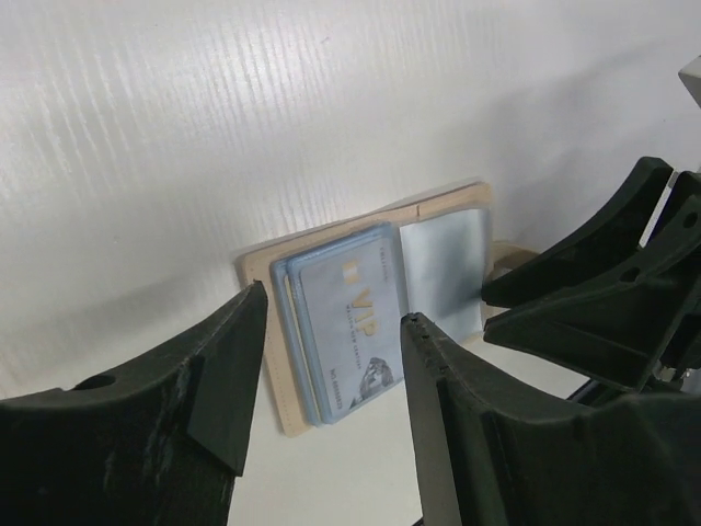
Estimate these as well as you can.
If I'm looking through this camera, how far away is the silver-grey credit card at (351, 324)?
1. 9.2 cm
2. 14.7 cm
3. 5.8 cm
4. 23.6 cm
4. 23.6 cm
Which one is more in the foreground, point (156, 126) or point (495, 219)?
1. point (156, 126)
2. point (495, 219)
1. point (156, 126)
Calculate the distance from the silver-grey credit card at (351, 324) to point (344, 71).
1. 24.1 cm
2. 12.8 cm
2. 12.8 cm
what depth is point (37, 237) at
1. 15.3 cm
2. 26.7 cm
1. 15.3 cm
